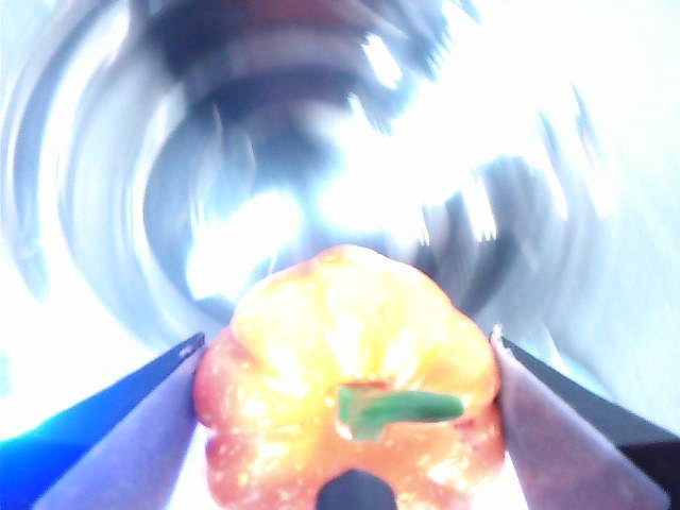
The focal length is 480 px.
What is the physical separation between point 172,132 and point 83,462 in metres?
0.226

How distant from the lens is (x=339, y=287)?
0.105 metres

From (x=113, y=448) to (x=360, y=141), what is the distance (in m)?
0.243

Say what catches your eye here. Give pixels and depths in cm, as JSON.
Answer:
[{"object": "pumpkin", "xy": [350, 404], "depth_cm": 9.3}]

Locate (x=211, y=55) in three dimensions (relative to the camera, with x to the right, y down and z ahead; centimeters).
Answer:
(-7.3, -10.5, 25.6)

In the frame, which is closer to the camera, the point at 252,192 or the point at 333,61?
the point at 333,61

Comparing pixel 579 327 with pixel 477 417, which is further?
pixel 579 327

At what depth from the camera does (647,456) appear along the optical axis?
72 mm

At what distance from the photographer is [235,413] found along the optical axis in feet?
0.323

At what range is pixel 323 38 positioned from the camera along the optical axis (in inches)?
10.26

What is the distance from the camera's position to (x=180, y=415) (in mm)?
108

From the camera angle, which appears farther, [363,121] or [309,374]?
[363,121]

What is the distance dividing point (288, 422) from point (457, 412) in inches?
1.37

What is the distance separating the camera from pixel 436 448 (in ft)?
0.325

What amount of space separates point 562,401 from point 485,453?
20 millimetres

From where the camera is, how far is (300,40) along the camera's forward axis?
26.0cm

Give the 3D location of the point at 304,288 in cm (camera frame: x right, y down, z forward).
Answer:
(-1.0, 0.8, 10.5)

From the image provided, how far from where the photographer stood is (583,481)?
88mm
